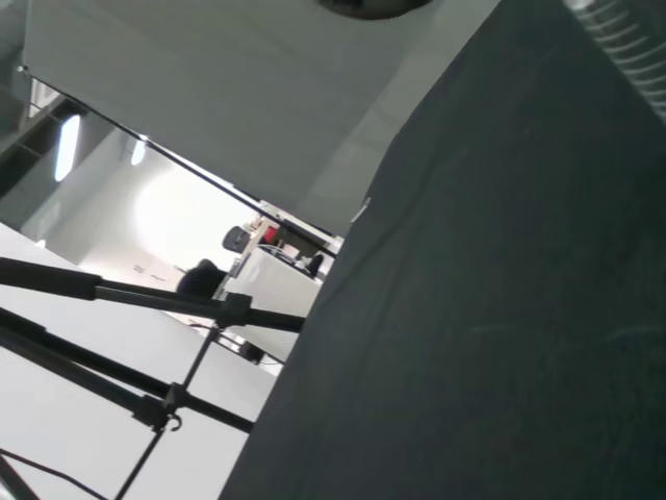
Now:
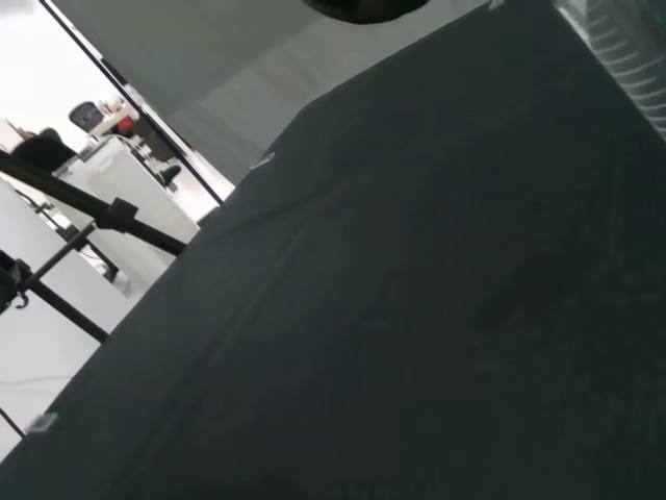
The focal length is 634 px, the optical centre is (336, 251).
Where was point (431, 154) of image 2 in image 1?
[512, 116]
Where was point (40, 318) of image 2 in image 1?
[235, 434]
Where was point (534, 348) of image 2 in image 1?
out of view
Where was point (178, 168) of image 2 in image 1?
[320, 257]
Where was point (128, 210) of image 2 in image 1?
[243, 302]
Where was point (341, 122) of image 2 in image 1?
[424, 136]
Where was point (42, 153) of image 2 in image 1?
[201, 283]
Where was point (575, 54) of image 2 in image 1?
out of view
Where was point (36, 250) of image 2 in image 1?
[216, 371]
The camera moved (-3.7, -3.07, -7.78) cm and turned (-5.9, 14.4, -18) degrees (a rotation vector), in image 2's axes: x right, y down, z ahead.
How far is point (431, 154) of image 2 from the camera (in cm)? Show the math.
Match in image 1: (512, 116)
Lens distortion: small
Corrected for the turn = (512, 116) rotated by (5.9, -14.4, 18) degrees = (395, 90)
Parallax in y = 90 - 154 = -64 px
Pixels from centre = 90 - 251 = -161 px
Depth = (focal length * move down - pixels from centre * move ahead) / parallax = (634 * (-3.07) - (-161) * (-7.78)) / (-64) = (-1946.38 - 1252.58) / (-64) = -3198.96 / (-64) = 50.0 cm
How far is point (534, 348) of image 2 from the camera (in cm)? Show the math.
Match in image 1: out of view, so can't triangulate
Depth ~ 27.1 cm
